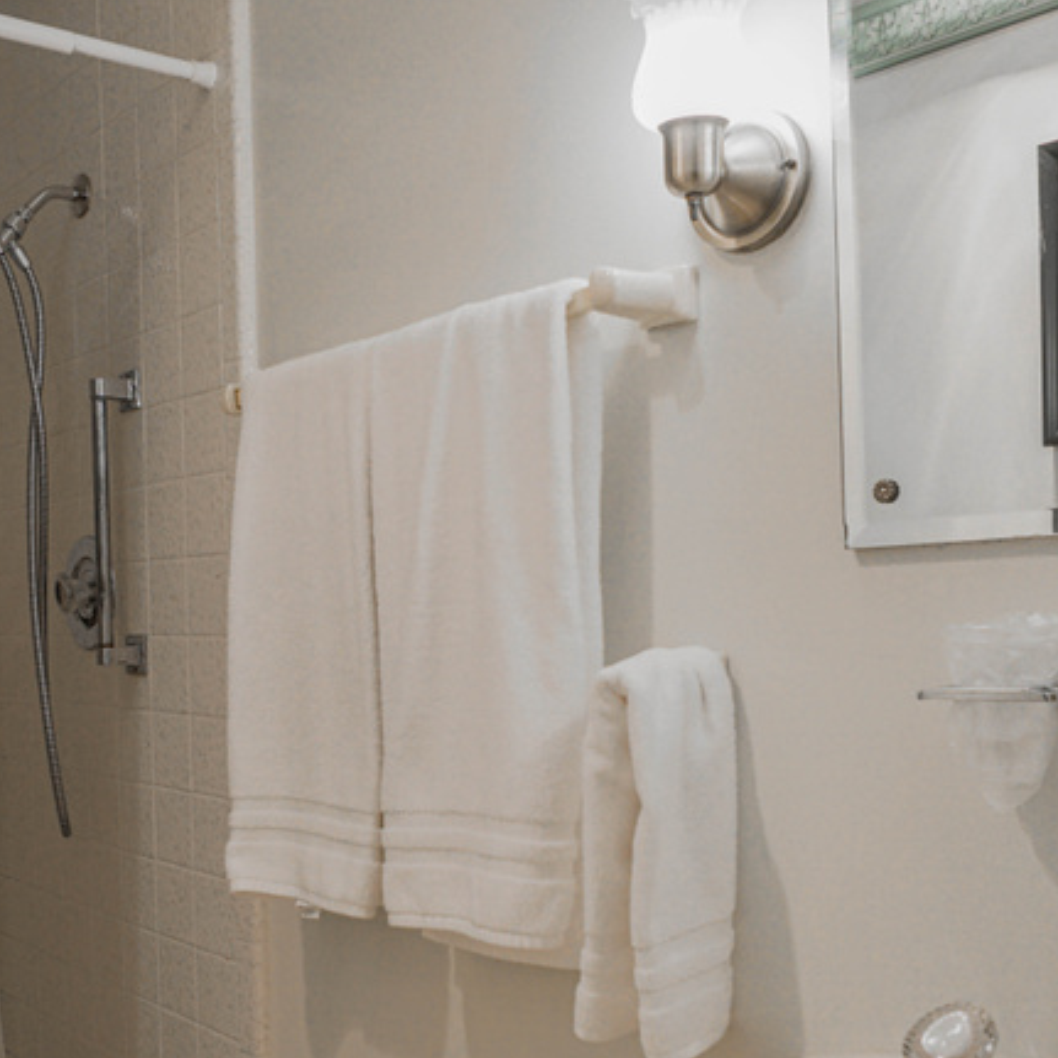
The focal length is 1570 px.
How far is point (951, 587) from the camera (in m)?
1.143
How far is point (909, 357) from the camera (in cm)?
115.9
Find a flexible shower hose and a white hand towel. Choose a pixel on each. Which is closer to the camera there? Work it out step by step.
Flexible shower hose: pixel (35, 489), depth ~ 206.2 cm
White hand towel: pixel (484, 619), depth ~ 136.0 cm
Depths: 136.0 < 206.2
Closer: white hand towel
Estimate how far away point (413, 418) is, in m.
1.442
